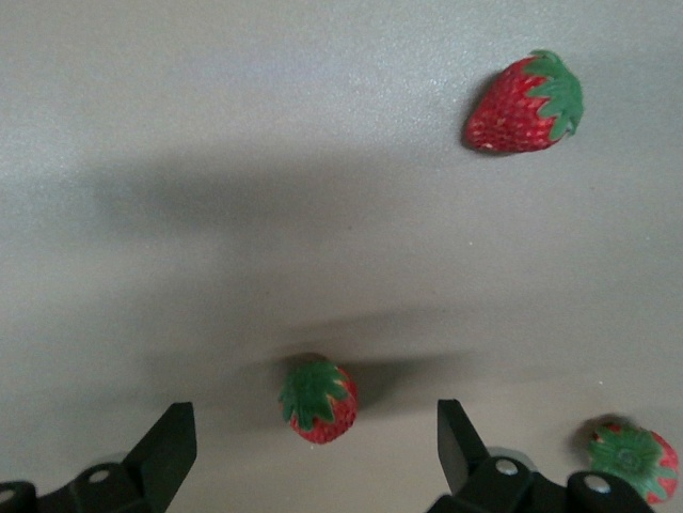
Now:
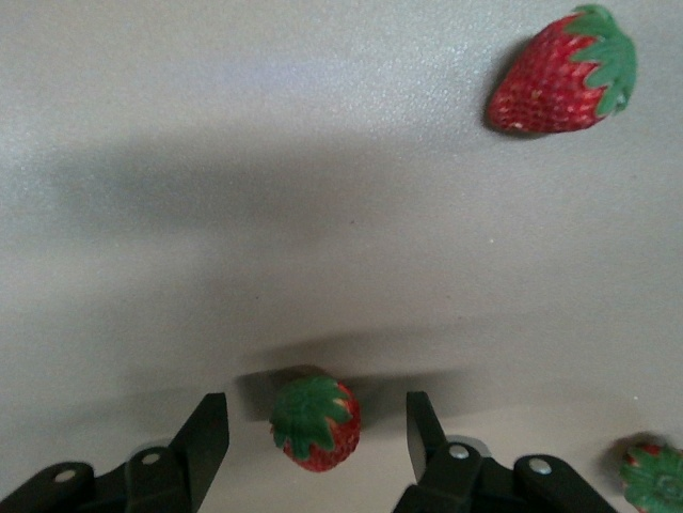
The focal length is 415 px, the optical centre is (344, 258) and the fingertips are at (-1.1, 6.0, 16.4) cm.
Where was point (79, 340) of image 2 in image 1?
[113, 330]
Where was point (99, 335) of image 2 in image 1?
[130, 325]
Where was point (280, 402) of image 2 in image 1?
[287, 382]
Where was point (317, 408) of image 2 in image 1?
[319, 387]
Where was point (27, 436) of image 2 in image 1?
[64, 416]
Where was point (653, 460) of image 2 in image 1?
[615, 436]
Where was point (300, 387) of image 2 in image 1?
[305, 369]
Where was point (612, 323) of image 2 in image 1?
[577, 315]
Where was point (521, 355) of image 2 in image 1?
[499, 343]
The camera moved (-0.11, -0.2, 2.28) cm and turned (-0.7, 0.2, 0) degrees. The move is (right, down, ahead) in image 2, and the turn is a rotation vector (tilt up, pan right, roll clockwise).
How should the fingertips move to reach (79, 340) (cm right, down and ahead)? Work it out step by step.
In image 1: (113, 330)
Lens distortion: small
Without the rotation = (113, 330) rotated by (0.7, -0.2, 0) degrees = (112, 325)
Parallax in x = 112 - 79 = 33 px
Pixels from centre = 112 - 344 = -232 px
Depth = (focal length × move right - pixels from centre × move ahead) / parallax = (415 × (-0.11) - (-232) × 2.28) / 33 = (-45.65 - (-528.96)) / 33 = 483.31 / 33 = 14.6 cm
Right of the camera = (x - centre x) × depth / focal length = (79 - 344) × 14.6 / 415 = -9.3 cm
Down from the camera = (y - centre y) × depth / focal length = (340 - 258) × 14.6 / 415 = 2.9 cm
Offset = (right, down, depth) - fingertips = (-9.3, 2.9, 14.6) - (-1.1, 6.0, 16.4) = (-8.2, -3.1, -1.8) cm
Is that point where the fingertips would close? no
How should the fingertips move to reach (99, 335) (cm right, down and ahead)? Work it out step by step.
In image 1: (130, 325)
Lens distortion: small
Without the rotation = (130, 325) rotated by (0.7, -0.2, 0) degrees = (129, 320)
Parallax in x = 129 - 99 = 30 px
Pixels from centre = 129 - 344 = -215 px
Depth = (focal length × move right - pixels from centre × move ahead) / parallax = (415 × (-0.11) - (-215) × 2.28) / 30 = (-45.65 - (-490.2)) / 30 = 444.55 / 30 = 14.8 cm
Right of the camera = (x - centre x) × depth / focal length = (99 - 344) × 14.8 / 415 = -8.7 cm
Down from the camera = (y - centre y) × depth / focal length = (335 - 258) × 14.8 / 415 = 2.7 cm
Offset = (right, down, depth) - fingertips = (-8.7, 2.7, 14.8) - (-1.1, 6.0, 16.4) = (-7.6, -3.3, -1.6) cm
Is that point where the fingertips would close? no
